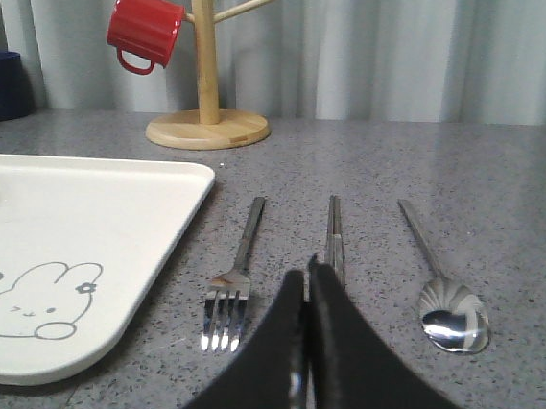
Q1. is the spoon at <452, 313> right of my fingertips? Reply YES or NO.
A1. YES

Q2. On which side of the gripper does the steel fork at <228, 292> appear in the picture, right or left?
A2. left

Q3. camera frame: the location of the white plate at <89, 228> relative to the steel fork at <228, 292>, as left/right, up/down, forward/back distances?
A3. 11.7 cm left, 2.5 cm up, 9.3 cm forward

